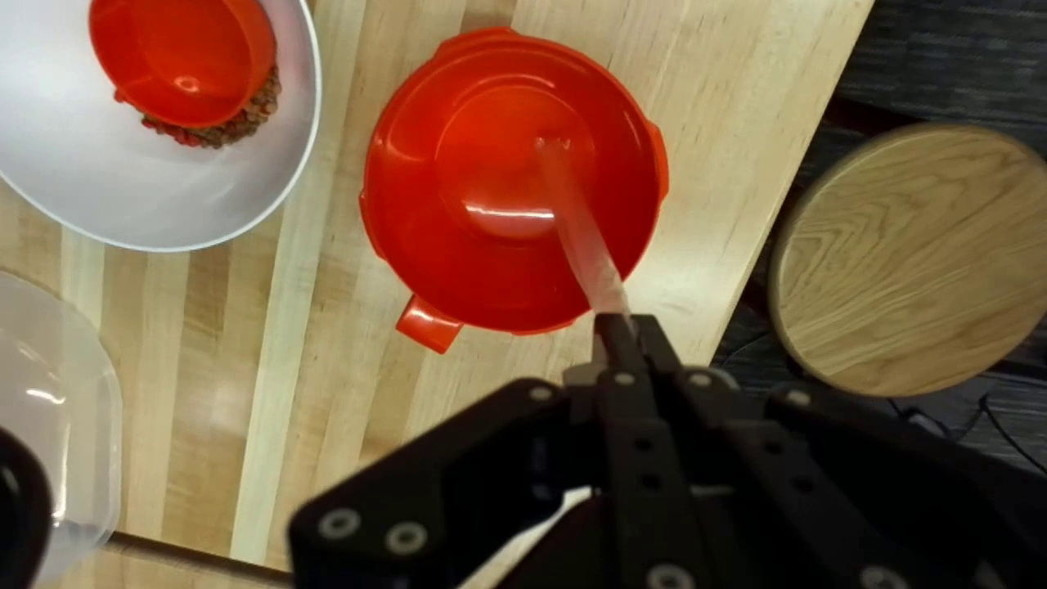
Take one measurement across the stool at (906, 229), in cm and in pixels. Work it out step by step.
Physical size ≈ 33.6 cm
Endpoints: (906, 121), (906, 395)
Size in pixels = 395 − 121 = 274 px
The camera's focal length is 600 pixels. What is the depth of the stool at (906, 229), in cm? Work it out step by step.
Depth = focal length × physical size ÷ size in pixels = 600 × 33.6 ÷ 274 = 73.6 cm
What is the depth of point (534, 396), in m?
0.118
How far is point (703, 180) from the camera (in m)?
0.355
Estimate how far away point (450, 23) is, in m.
0.329
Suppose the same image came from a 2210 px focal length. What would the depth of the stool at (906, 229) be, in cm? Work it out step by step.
Depth = focal length × physical size ÷ size in pixels = 2210 × 33.6 ÷ 274 = 271.0 cm
